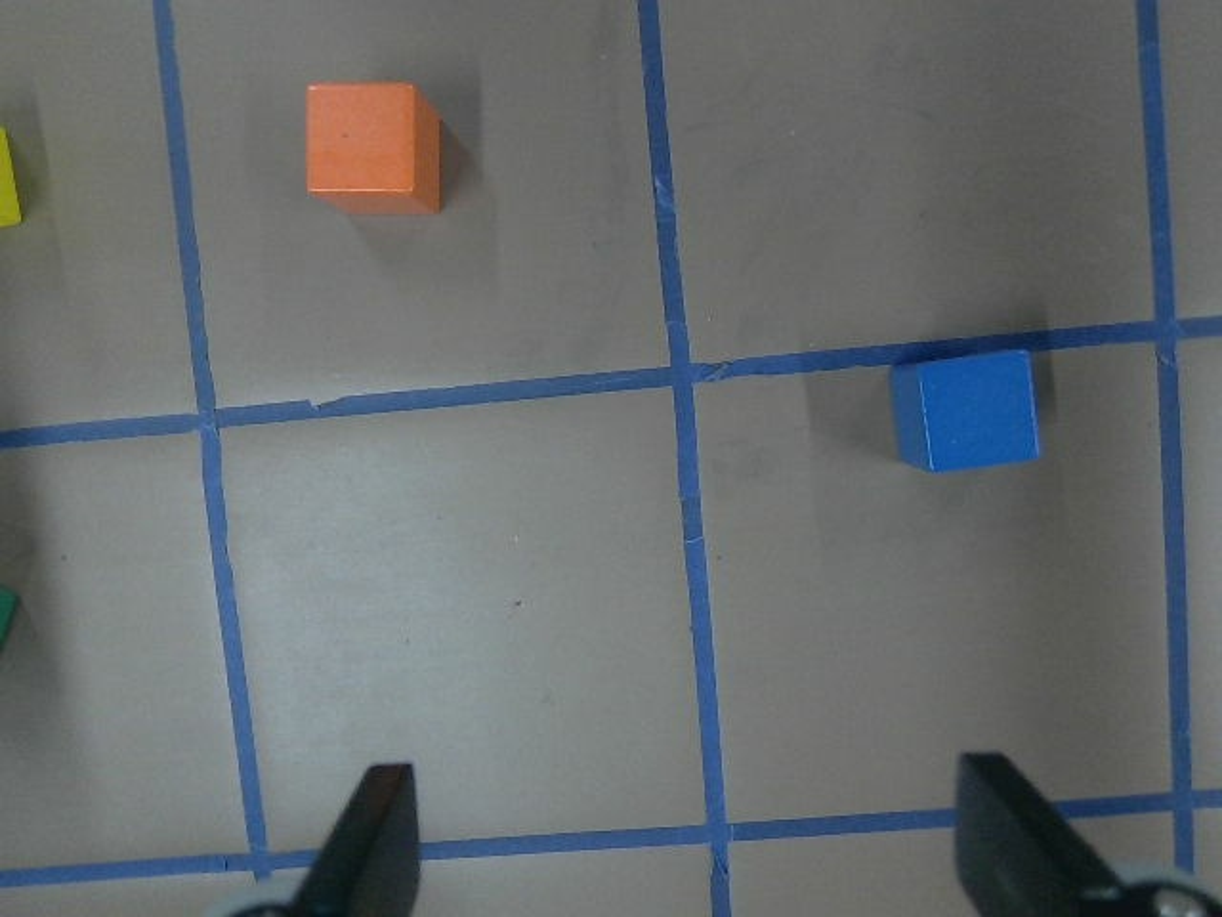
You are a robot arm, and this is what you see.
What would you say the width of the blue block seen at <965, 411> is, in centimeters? 6.0 centimetres
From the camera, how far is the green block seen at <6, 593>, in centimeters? 46.8 centimetres
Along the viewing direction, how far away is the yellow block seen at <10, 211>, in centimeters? 44.7 centimetres
